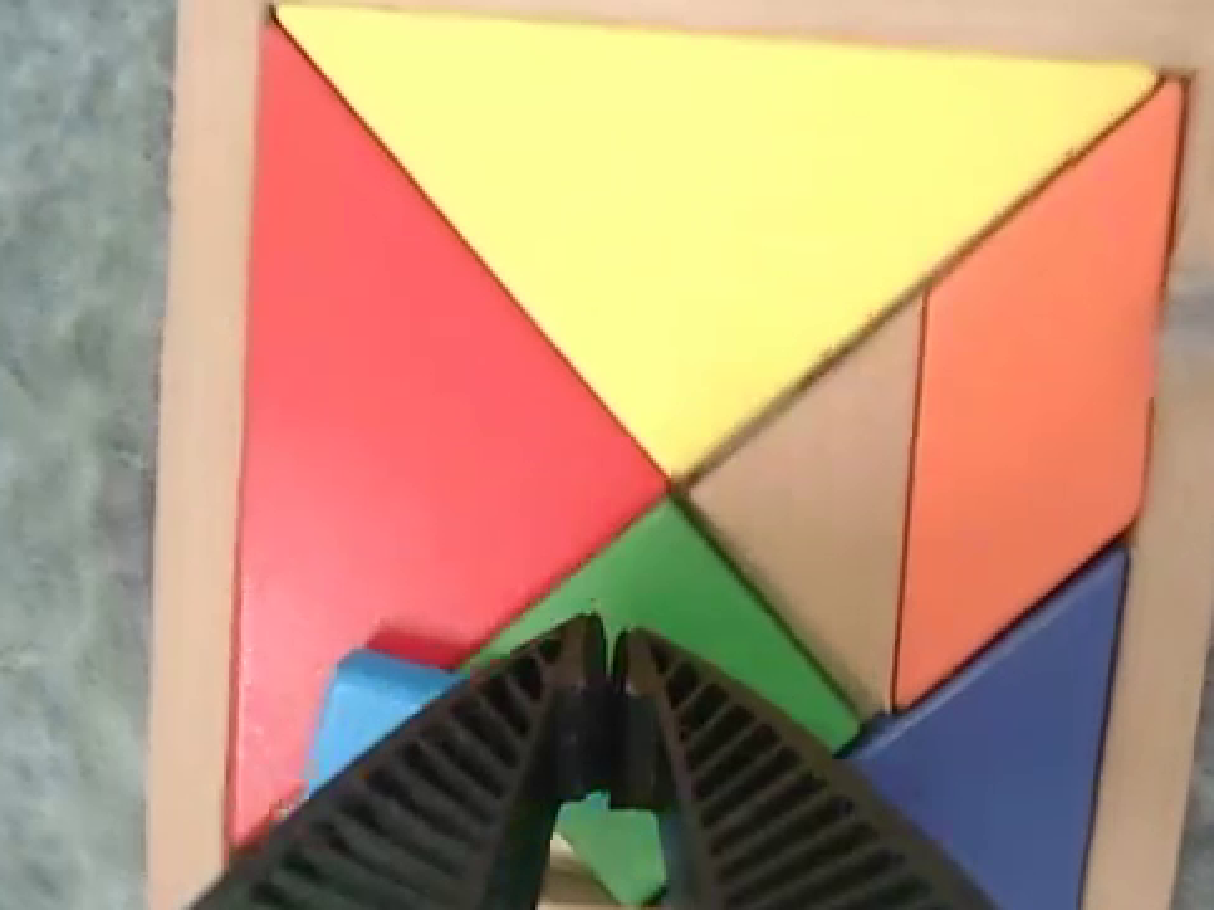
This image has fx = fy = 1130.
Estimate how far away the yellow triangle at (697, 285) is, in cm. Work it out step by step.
True span ≈ 5.4 cm
Opposite edges: (683, 477), (717, 33)
Span in pixels = √((717 - 683)² + (477 - 33)²) = 445 px
Distance = focal length × true span / span in pixels = 1130 × 5.4 / 445 = 13.7 cm
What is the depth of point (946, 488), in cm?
13.9
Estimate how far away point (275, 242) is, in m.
0.14
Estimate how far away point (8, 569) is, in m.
0.15
